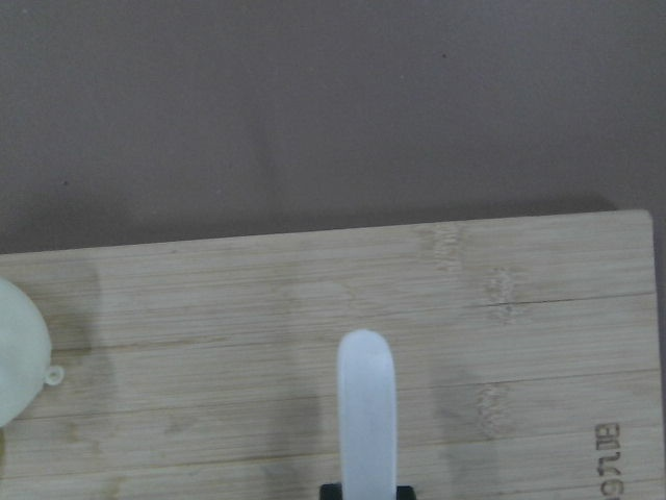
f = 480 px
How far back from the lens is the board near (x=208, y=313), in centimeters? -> approximately 18.7 centimeters
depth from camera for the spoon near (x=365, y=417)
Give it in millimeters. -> approximately 142 millimeters
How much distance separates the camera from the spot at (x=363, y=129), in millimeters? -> approximately 204 millimeters
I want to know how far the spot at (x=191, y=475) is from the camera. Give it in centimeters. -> approximately 18.7 centimeters
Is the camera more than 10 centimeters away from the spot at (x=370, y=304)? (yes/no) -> yes
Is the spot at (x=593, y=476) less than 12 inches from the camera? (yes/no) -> yes
